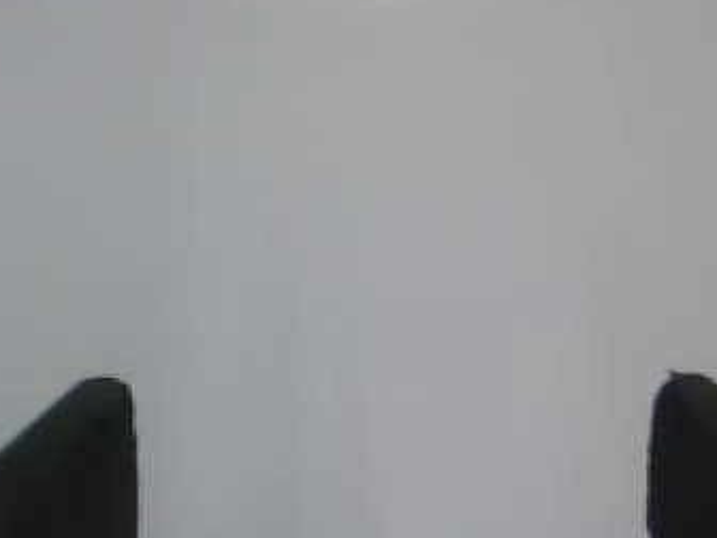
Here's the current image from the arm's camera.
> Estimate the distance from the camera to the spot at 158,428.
Its depth is about 381 millimeters.
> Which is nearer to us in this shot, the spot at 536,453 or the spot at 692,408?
Looks like the spot at 692,408.
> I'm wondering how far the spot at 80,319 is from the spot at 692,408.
Roughly 325 millimeters.
